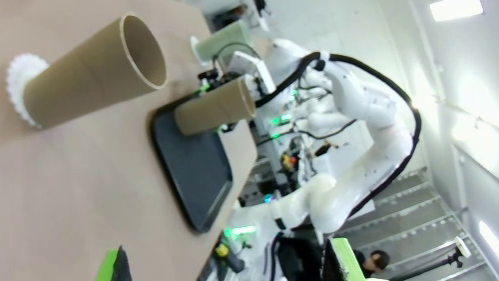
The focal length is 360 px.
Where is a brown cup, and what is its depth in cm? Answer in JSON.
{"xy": [117, 65], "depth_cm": 33.7}
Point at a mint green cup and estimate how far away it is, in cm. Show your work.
Position in the image: (237, 32)
Endpoints: (196, 50), (249, 32)
Size in the image = sqrt((249 - 196)^2 + (50 - 32)^2) = 56 px
Physical size: about 16.8 cm
Depth = focal length * physical size / size in the image = 360 * 16.8 / 56 = 108.0 cm
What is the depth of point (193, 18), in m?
1.189
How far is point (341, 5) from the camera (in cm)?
504.2
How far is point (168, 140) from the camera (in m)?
0.708
